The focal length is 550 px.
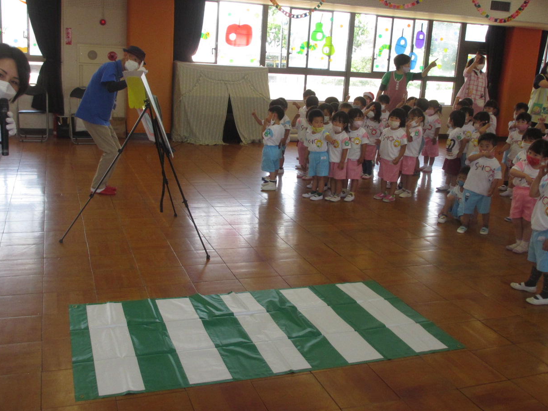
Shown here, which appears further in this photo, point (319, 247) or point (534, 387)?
point (319, 247)

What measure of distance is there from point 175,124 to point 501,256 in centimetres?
644

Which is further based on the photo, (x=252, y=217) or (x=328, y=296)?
(x=252, y=217)

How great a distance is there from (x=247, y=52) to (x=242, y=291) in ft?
25.2

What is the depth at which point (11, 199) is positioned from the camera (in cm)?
560

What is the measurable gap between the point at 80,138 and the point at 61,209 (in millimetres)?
4321

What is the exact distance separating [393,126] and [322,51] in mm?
5416

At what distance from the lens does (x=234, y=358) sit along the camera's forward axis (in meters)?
3.01

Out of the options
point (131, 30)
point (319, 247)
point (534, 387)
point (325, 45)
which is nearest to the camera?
point (534, 387)

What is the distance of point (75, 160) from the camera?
7.68 m

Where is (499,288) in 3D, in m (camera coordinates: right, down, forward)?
(1.72, 0.63, 4.23)

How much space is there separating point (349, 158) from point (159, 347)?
386 centimetres

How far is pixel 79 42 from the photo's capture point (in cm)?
931

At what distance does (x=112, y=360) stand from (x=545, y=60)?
13069 mm

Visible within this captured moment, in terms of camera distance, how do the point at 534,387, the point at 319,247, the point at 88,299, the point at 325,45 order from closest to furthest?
1. the point at 534,387
2. the point at 88,299
3. the point at 319,247
4. the point at 325,45

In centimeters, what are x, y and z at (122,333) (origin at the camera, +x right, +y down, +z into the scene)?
(-87, 74, 317)

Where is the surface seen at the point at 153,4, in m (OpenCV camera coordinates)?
(-2.07, -3.44, 9.27)

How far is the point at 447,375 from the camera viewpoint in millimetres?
2999

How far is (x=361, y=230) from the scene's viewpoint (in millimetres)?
5393

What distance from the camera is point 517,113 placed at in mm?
6903

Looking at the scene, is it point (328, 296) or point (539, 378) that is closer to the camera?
point (539, 378)

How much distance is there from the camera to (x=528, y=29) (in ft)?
39.8

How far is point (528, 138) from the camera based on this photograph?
17.6 feet
